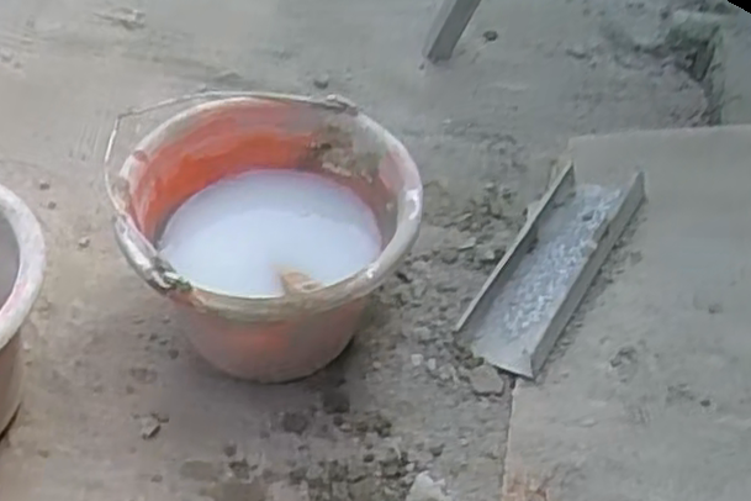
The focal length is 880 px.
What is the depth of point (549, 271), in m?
0.81
